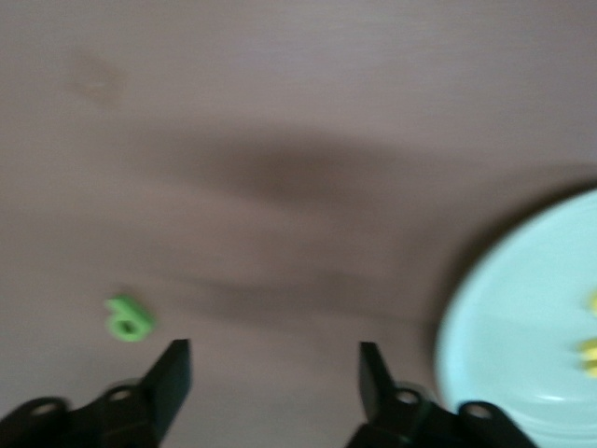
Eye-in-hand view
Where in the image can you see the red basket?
no red basket visible
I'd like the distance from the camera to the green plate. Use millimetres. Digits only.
214
